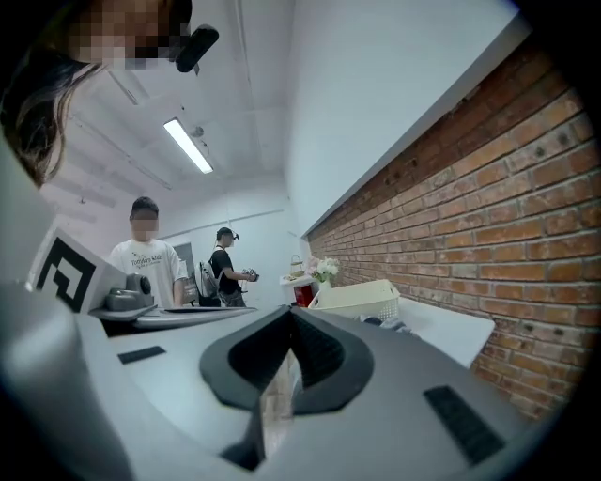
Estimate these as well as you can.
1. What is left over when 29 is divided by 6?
5 is left over.
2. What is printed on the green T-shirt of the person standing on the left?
The T-shirt is white, not green, and it has some dark lettering across the chest.
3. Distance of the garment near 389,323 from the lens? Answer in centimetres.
35
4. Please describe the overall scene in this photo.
This is a wide, distorted view of an indoor room, with a grey gripper filling the foreground. A brick wall runs along the right, next to a white table holding a pale basket and some flowers. A few people are in the room, with their faces blurred or turned aside.
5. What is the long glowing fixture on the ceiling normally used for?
It is normally used to light up the room.
